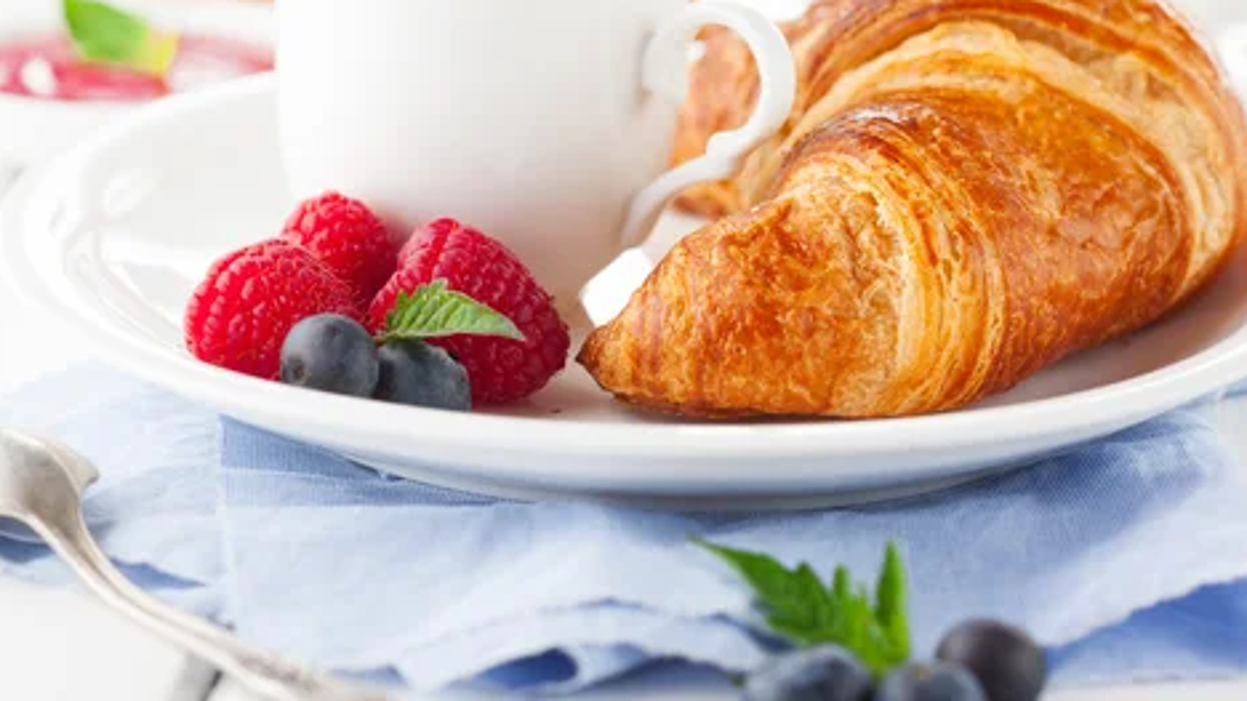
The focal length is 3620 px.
To pick up the blueberry at pixel x=331, y=355, how wide is it across? -> 14mm
What is the maximum extent of the raspberry at pixel x=491, y=289? -> 29mm
Judging from the image, how far is the golden croissant at pixel x=941, y=193 from the blueberry at pixel x=331, y=355? -> 94mm
Can you tell how far the white espresso cup at pixel x=502, y=70 is from the camera? -> 561mm
